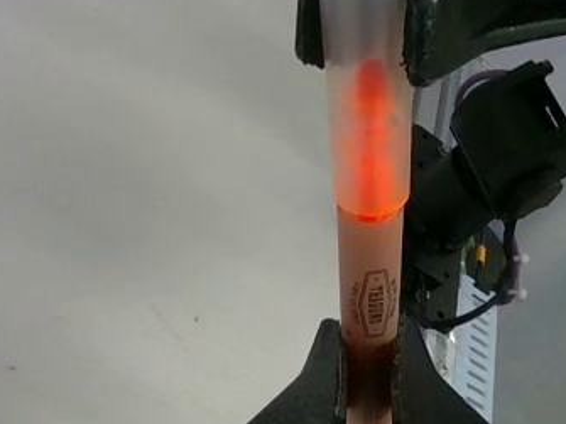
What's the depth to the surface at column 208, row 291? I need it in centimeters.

39.2 centimeters

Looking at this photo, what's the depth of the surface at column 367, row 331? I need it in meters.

0.122 meters

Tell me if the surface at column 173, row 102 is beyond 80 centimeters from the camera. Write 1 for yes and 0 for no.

0

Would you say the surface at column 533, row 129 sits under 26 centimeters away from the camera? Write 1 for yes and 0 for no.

0

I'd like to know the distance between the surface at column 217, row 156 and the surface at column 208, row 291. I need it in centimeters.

10.4 centimeters

